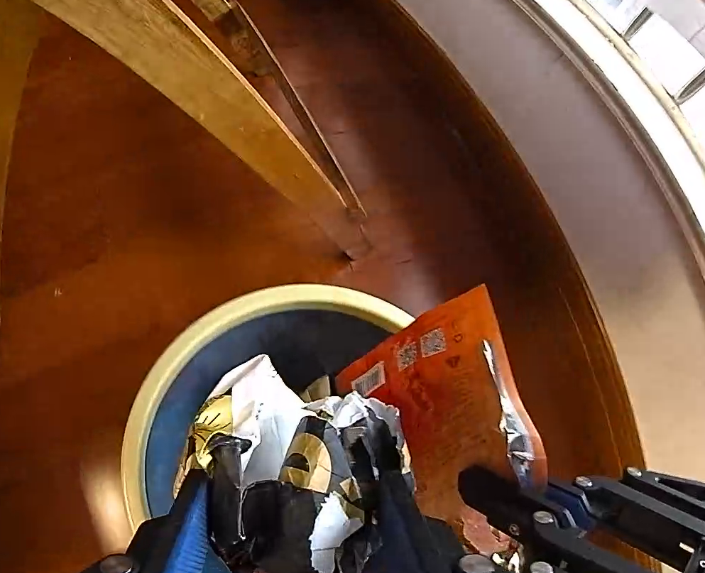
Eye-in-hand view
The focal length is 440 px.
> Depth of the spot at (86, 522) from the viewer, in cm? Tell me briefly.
The spot at (86, 522) sits 38.4 centimeters from the camera.
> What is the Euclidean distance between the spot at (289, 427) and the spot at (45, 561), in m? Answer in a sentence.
The direct distance between the spot at (289, 427) and the spot at (45, 561) works out to 0.502 meters.
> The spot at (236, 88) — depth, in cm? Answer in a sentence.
The camera sees the spot at (236, 88) at a depth of 24.0 centimeters.
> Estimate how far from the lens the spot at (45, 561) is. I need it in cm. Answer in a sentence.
In camera coordinates, the spot at (45, 561) has a depth of 34.6 centimeters.
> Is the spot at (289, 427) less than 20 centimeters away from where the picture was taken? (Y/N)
Y
